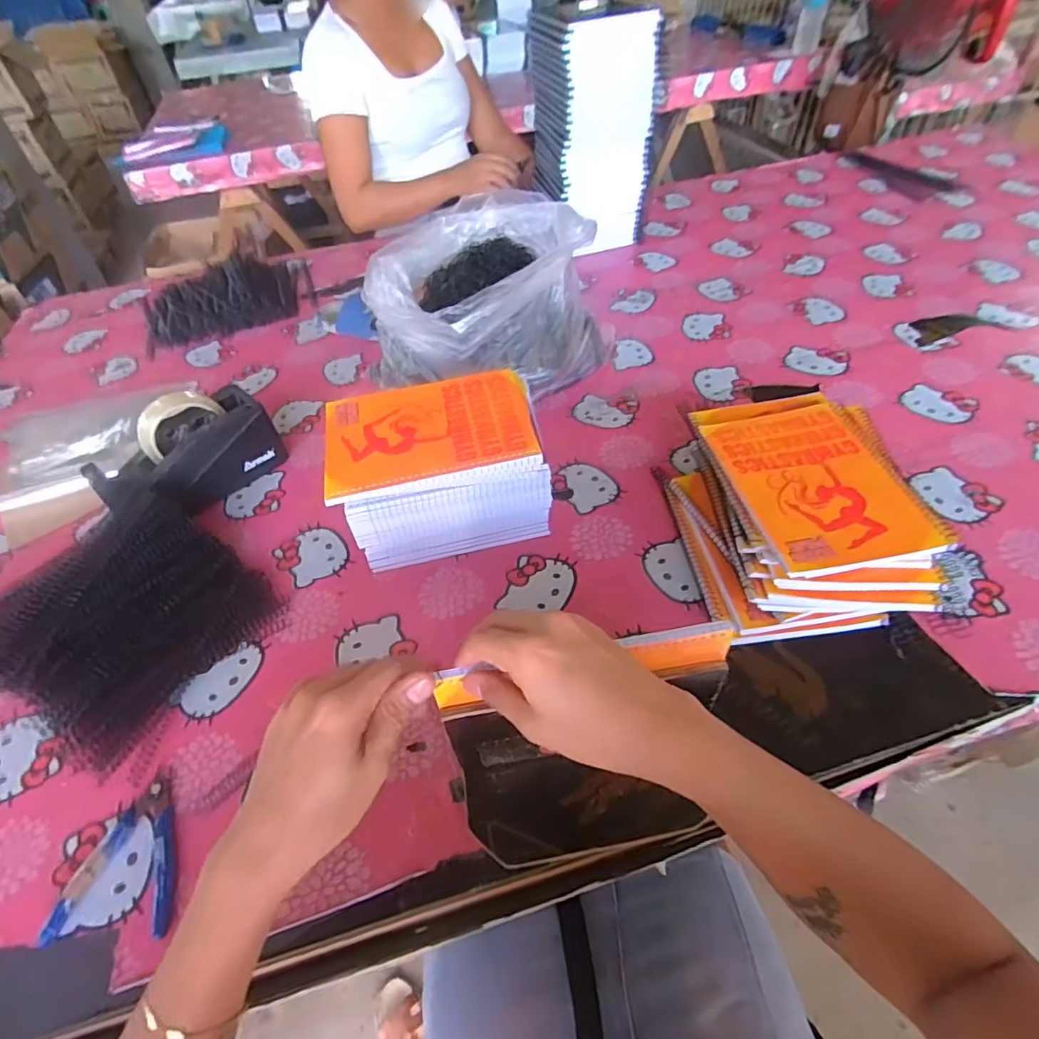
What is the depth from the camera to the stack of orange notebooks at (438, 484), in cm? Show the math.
Edges: (324, 494), (542, 447)
Physical size across the view ~ 23.9 cm
Size in pixels = sqrt((542 - 324)**2 + (494 - 447)**2) = 223 px
Focal length ~ 560 px
Distance from the camera = focal length * physical size / size in pixels = 560 * 23.9 / 223 = 60.0 cm
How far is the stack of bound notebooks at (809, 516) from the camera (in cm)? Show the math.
Edges: (684, 534), (956, 536)
Physical size across the view ~ 27.4 cm
Size in pixels = sqrt((956 - 684)**2 + (536 - 534)**2) = 272 px
Distance from the camera = focal length * physical size / size in pixels = 560 * 27.4 / 272 = 56.4 cm
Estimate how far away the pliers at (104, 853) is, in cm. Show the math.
Edges: (168, 776), (43, 945)
Physical size across the view ~ 16.1 cm
Size in pixels = sqrt((168 - 43)**2 + (945 - 776)**2) = 210 px
Distance from the camera = focal length * physical size / size in pixels = 560 * 16.1 / 210 = 42.9 cm
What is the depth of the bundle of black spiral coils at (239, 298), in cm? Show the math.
Edges: (145, 320), (309, 274)
Physical size across the view ~ 31.0 cm
Size in pixels = sqrt((309 - 145)**2 + (320 - 274)**2) = 170 px
Distance from the camera = focal length * physical size / size in pixels = 560 * 31.0 / 170 = 102.1 cm
